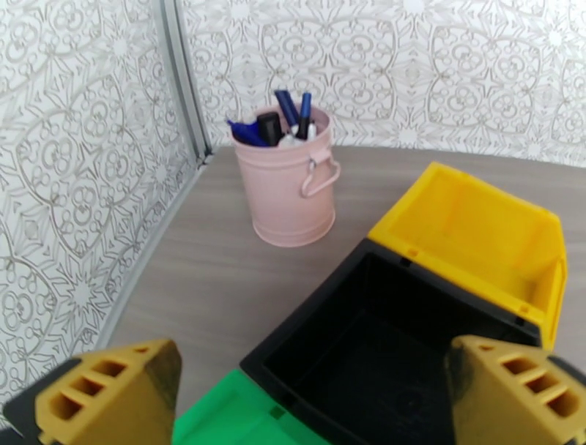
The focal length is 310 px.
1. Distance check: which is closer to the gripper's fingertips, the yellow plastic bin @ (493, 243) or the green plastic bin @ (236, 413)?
the green plastic bin
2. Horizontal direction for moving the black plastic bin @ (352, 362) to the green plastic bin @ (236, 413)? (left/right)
left
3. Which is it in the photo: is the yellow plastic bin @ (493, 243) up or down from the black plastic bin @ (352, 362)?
up
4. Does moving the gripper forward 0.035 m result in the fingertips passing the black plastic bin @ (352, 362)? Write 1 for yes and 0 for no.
0
